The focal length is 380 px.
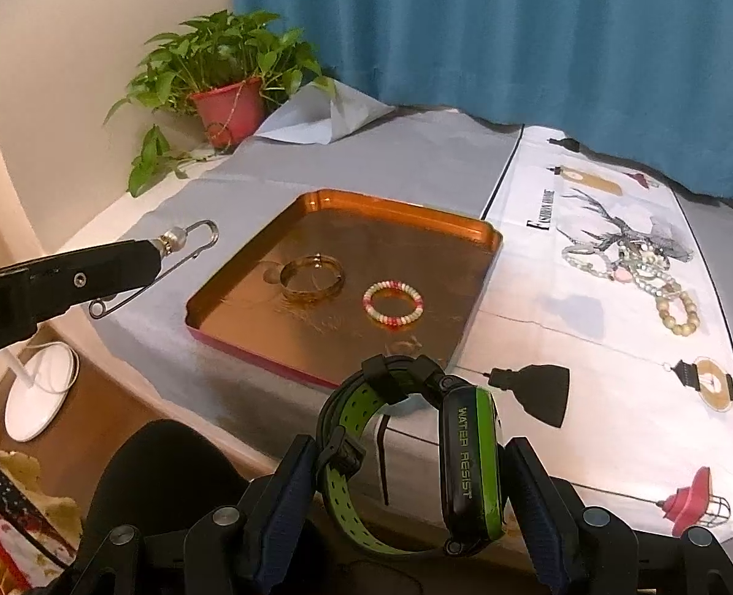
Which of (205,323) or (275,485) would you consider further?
(205,323)

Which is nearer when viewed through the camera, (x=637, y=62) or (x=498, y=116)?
(x=637, y=62)

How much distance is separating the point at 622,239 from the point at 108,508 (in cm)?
61.1

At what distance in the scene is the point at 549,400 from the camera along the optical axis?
0.249m

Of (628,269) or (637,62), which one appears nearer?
(628,269)

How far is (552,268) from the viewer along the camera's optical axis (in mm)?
362

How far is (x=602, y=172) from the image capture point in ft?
1.836

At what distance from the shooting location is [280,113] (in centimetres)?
68.0

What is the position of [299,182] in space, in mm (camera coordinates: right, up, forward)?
(-104, 175, 549)

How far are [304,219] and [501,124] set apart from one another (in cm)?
46.7

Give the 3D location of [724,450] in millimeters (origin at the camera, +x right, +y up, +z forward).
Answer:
(292, -117, 184)

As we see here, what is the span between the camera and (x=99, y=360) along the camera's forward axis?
0.898m

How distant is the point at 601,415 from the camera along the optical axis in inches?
9.18

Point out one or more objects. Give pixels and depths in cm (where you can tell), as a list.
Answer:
- gold bangle [311,277]
- beaded bracelet [393,302]
- green-and-black watch [458,466]: 8.4 cm
- orange tray [470,285]: 34.8 cm

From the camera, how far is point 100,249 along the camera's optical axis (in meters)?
0.118

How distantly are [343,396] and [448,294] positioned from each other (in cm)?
23.7

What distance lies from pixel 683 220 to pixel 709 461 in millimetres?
441

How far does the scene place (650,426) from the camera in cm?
21.8
